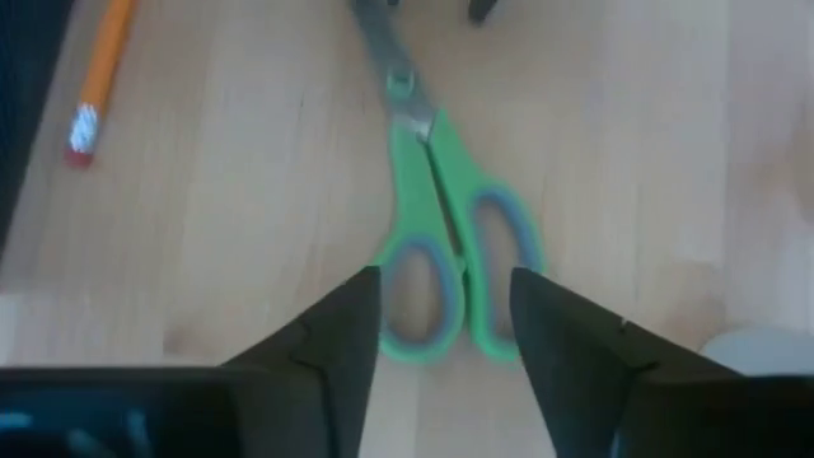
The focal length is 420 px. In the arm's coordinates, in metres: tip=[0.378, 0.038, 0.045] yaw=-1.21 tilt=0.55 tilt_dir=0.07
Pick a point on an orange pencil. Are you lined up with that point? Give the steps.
Orange pencil: pixel (111, 36)
Going straight down, the gripper lands at: (413, 301)
Error right in the picture: about -0.105 m
Error up in the picture: about 0.085 m
Picture right, in the arm's axes = (cos(yaw), sin(yaw)) = (cos(-1.21), sin(-1.21)) = (0.353, -0.936)
Picture up, in the arm's axes = (-sin(yaw), cos(yaw)) = (0.936, 0.353)
Move = error right * picture right + error up * picture up = -0.105 * (0.353, -0.936) + 0.085 * (0.936, 0.353) = (0.042, 0.128) m
Goal = tip + move = (0.378, 0.038) + (0.042, 0.128) = (0.420, 0.166) m
Length of the move = sqrt(0.042^2 + 0.128^2) = 0.135 m
Lined up (within 0.02 m)? 0.135 >= 0.02, so no
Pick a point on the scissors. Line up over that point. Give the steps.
Scissors: pixel (436, 172)
Going straight down, the gripper lands at: (413, 301)
Error right in the picture: about 0.009 m
Error up in the picture: about 0.048 m
Picture right, in the arm's axes = (cos(yaw), sin(yaw)) = (cos(-1.21), sin(-1.21)) = (0.353, -0.936)
Picture up, in the arm's axes = (-sin(yaw), cos(yaw)) = (0.936, 0.353)
Move = error right * picture right + error up * picture up = 0.009 * (0.353, -0.936) + 0.048 * (0.936, 0.353) = (0.048, 0.009) m
Goal = tip + move = (0.378, 0.038) + (0.048, 0.009) = (0.426, 0.047) m
Length of the move = sqrt(0.048^2 + 0.009^2) = 0.049 m
Lined up before moving (within 0.02 m)? 0.049 >= 0.02, so no
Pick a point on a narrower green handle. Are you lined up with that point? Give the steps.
Narrower green handle: pixel (420, 234)
Going straight down, the gripper lands at: (413, 301)
Error right in the picture: about 0.003 m
Error up in the picture: about 0.024 m
Picture right, in the arm's axes = (cos(yaw), sin(yaw)) = (cos(-1.21), sin(-1.21)) = (0.353, -0.936)
Picture up, in the arm's axes = (-sin(yaw), cos(yaw)) = (0.936, 0.353)
Move = error right * picture right + error up * picture up = 0.003 * (0.353, -0.936) + 0.024 * (0.936, 0.353) = (0.024, 0.006) m
Goal = tip + move = (0.378, 0.038) + (0.024, 0.006) = (0.402, 0.044) m
Length of the move = sqrt(0.024^2 + 0.006^2) = 0.025 m
Lined up (within 0.02 m)? 0.025 >= 0.02, so no
